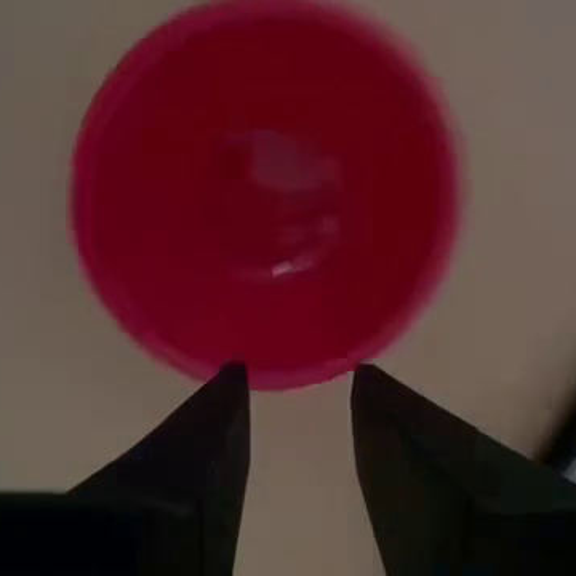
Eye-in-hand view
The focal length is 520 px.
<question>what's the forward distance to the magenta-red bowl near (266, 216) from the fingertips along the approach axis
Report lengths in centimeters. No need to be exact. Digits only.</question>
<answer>9</answer>
